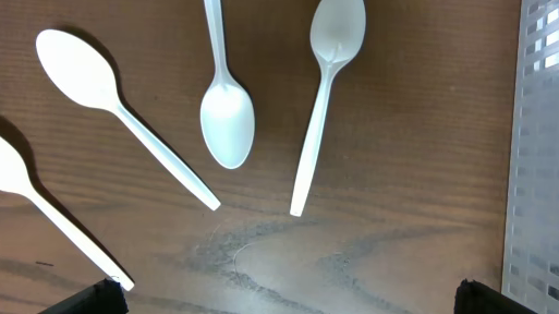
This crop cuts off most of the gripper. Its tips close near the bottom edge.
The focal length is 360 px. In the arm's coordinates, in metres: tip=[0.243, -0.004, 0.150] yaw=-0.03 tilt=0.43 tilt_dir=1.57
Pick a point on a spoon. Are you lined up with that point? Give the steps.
Spoon: pixel (76, 67)
Spot straight below the gripper: (287, 216)
Offset right in the picture ≈ -0.149 m
Offset up in the picture ≈ 0.105 m
Picture right, in the arm's axes = (cos(yaw), sin(yaw)) = (cos(-0.03), sin(-0.03)) = (1.000, -0.030)
Picture up, in the arm's axes = (-sin(yaw), cos(yaw)) = (0.030, 1.000)
Move = offset right × picture right + offset up × picture up = -0.149 × (1.000, -0.030) + 0.105 × (0.030, 1.000) = (-0.146, 0.109) m
New position = tip + move = (0.243, -0.004) + (-0.146, 0.109) = (0.097, 0.105) m
Distance to move = √((-0.146)² + 0.109²) = 0.182 m
Lined up (within 0.02 m)? 0.182 ≥ 0.02, so no
